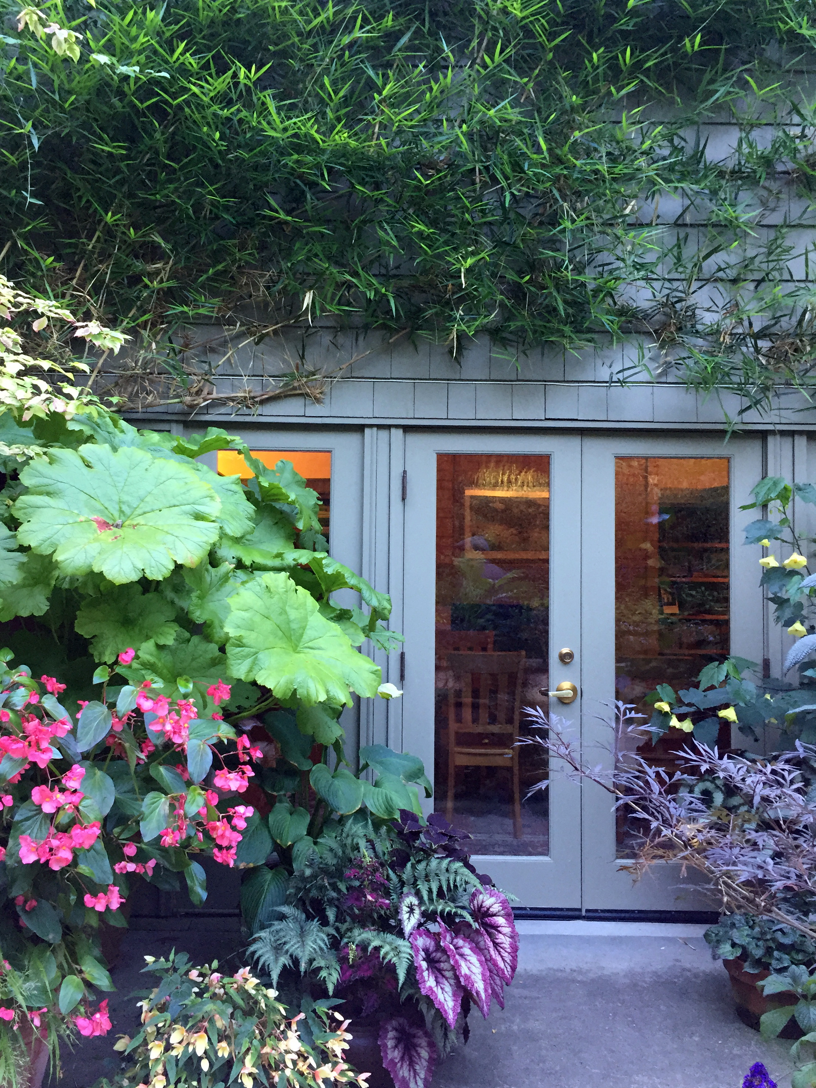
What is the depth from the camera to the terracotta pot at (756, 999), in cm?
268.2
